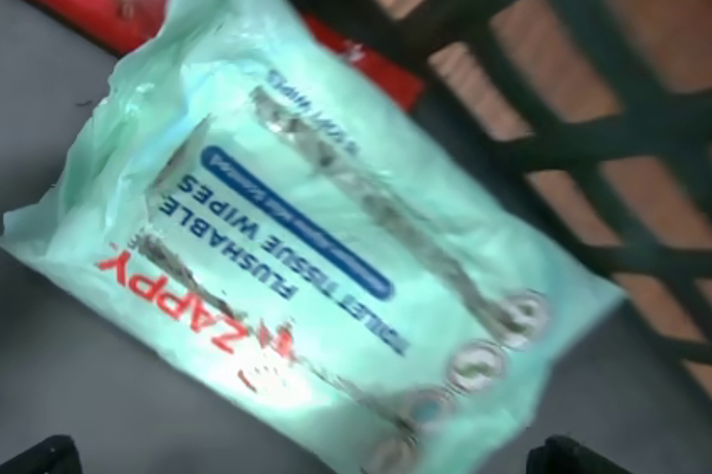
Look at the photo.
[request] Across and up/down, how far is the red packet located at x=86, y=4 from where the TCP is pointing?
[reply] left 5 cm / up 7 cm
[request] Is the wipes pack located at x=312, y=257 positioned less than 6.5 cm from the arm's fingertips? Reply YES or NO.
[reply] YES
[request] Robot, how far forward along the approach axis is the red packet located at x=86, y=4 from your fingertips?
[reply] ~6 cm
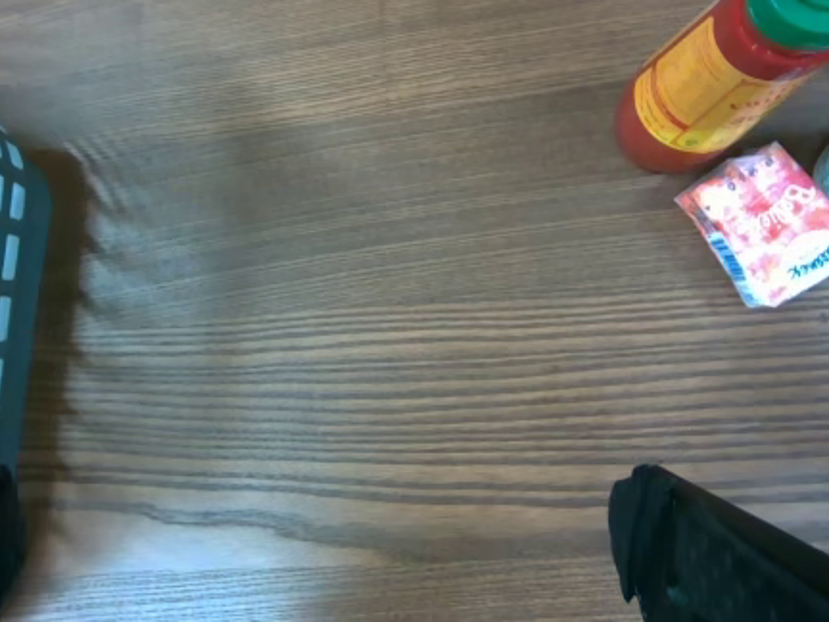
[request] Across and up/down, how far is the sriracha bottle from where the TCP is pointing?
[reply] right 16 cm / up 5 cm
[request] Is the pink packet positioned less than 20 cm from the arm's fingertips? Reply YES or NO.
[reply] NO
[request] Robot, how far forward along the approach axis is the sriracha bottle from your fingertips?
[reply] ~18 cm
